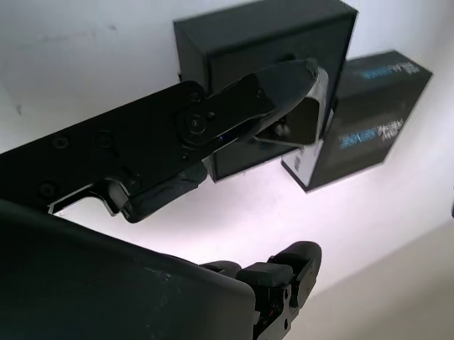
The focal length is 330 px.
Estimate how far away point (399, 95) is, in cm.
23.9
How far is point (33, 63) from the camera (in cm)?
14.9
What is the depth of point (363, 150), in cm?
27.5
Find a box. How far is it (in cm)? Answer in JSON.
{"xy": [380, 90], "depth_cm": 22.4}
